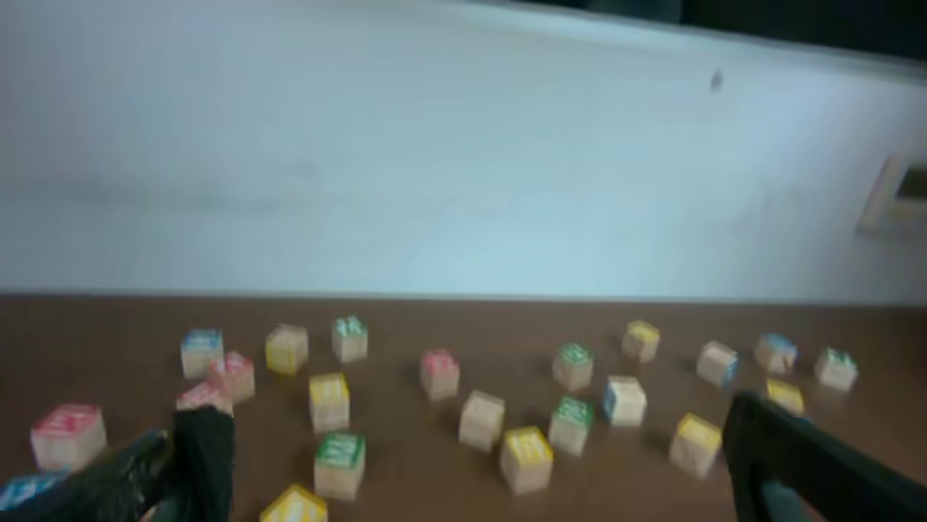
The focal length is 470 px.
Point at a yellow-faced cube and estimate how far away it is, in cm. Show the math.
Pixel: (329, 398)
Endpoints: (309, 403), (349, 401)
Apparent size = √((349 - 309)² + (403 - 401)²) = 40 px
True size ≈ 3.3 cm
Distance = focal length × true size / apparent size = 470 × 3.3 / 40 = 38.8 cm
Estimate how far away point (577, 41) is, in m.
0.589
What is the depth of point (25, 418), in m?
0.395
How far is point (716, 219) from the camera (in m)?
0.730
